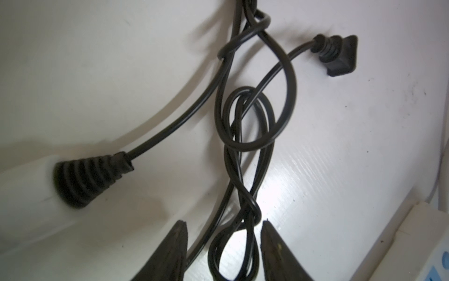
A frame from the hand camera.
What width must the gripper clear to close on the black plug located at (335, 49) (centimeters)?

2.9 centimetres

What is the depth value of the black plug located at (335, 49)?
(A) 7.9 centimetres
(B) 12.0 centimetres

B

